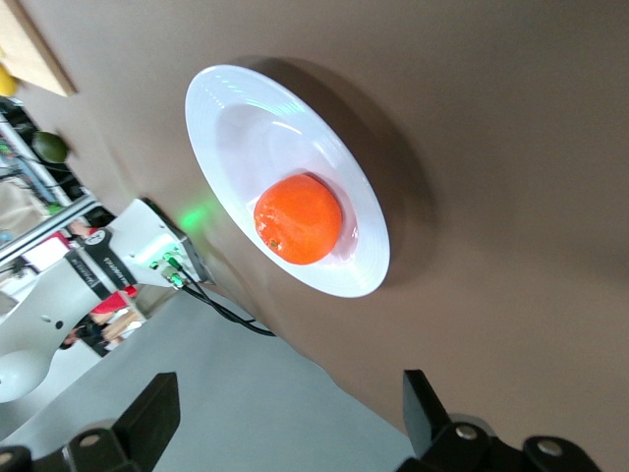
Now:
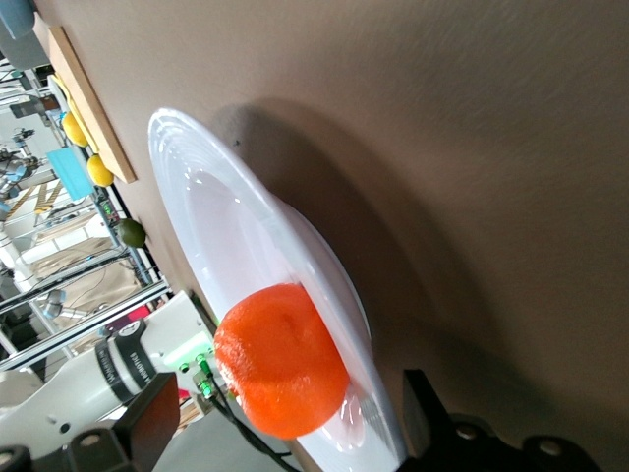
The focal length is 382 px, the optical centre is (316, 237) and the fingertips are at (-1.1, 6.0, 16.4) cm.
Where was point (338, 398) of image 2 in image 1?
[336, 237]
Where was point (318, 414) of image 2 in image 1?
[326, 246]
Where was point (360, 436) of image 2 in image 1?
[352, 250]
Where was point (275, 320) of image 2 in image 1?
[304, 195]
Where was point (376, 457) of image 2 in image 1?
[366, 257]
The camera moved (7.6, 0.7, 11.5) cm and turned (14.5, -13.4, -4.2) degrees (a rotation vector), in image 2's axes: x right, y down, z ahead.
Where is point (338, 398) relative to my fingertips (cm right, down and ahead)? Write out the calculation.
Match in image 1: (336, 237)
Lens distortion: small
With the camera's turn undone = (336, 237) rotated by (-14.5, 13.4, 4.2) degrees = (427, 343)
Disparity in x = 427 − 338 = 89 px
Pixels from centre = 427 − 316 = 111 px
Depth = (focal length × move right − pixels from centre × move ahead) ÷ disparity = (382 × 7.6 − 111 × 11.5) ÷ 89 = (2903.2 − 1276.5) ÷ 89 = 1626.7 ÷ 89 = 18.3 cm
Right of the camera = (x − centre x) × depth ÷ focal length = (338 − 316) × 18.3 ÷ 382 = 1.1 cm
Down from the camera = (y − centre y) × depth ÷ focal length = (398 − 237) × 18.3 ÷ 382 = 7.7 cm
Offset = (right, down, depth) − fingertips = (1.1, 7.7, 18.3) − (-1.1, 6.0, 16.4) = (2.2, 1.7, 1.9) cm
Is that point where the fingertips would close? no
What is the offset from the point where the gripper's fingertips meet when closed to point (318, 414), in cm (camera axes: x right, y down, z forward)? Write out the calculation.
Match in image 1: (326, 246)
Lens distortion: small
With the camera's turn undone = (326, 246) rotated by (-14.5, 13.4, 4.2) degrees = (416, 352)
Disparity in x = 416 − 318 = 98 px
Pixels from centre = 416 − 316 = 100 px
Depth = (focal length × move right − pixels from centre × move ahead) ÷ disparity = (382 × 7.6 − 100 × 11.5) ÷ 98 = (2903.2 − 1150) ÷ 98 = 1753.2 ÷ 98 = 17.9 cm
Right of the camera = (x − centre x) × depth ÷ focal length = (318 − 316) × 17.9 ÷ 382 = 0.1 cm
Down from the camera = (y − centre y) × depth ÷ focal length = (414 − 237) × 17.9 ÷ 382 = 8.3 cm
Offset = (right, down, depth) − fingertips = (0.1, 8.3, 17.9) − (-1.1, 6.0, 16.4) = (1.2, 2.3, 1.5) cm
Is that point where the fingertips would close? no
